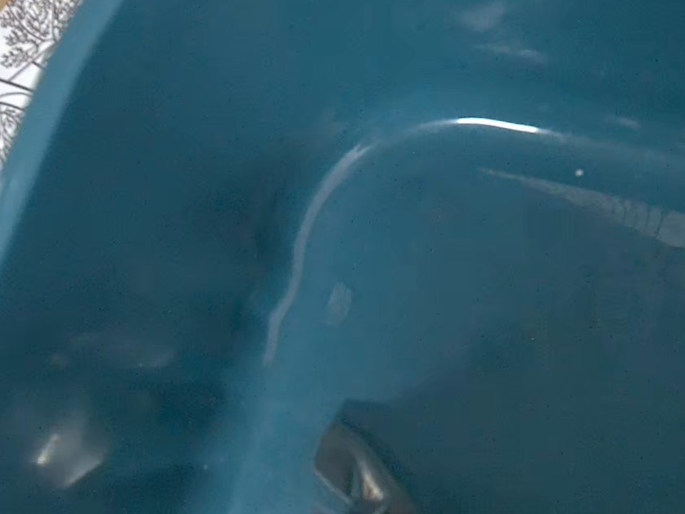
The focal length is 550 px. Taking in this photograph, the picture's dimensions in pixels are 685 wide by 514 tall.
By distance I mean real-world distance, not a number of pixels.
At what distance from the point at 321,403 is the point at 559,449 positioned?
0.152ft

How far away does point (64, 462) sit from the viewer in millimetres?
89

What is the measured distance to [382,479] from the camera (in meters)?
0.107

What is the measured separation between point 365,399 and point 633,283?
56mm

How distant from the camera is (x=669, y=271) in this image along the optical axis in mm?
102

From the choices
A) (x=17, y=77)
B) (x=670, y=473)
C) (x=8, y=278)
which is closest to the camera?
(x=8, y=278)

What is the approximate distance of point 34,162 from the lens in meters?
0.074

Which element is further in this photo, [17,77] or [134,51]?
[17,77]

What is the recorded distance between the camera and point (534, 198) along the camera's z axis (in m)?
0.109

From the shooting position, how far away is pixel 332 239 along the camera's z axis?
0.391 ft

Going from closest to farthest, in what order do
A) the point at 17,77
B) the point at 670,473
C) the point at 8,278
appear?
the point at 8,278 < the point at 670,473 < the point at 17,77

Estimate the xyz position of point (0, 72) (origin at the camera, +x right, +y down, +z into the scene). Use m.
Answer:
(-0.099, -0.050, 0.160)

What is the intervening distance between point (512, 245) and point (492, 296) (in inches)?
0.41

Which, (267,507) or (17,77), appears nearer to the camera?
(267,507)

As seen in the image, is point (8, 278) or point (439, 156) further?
point (439, 156)

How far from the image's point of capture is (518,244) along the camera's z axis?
10.9cm

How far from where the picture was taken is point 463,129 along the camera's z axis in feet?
0.370

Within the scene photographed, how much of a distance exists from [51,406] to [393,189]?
0.072m

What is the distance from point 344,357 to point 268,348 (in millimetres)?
16

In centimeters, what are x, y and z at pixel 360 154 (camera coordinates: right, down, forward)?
(0.4, -2.1, 11.9)

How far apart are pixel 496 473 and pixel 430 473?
0.012 metres

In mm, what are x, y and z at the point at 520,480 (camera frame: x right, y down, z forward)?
(33, 39, 103)

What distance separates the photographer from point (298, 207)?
11.8cm
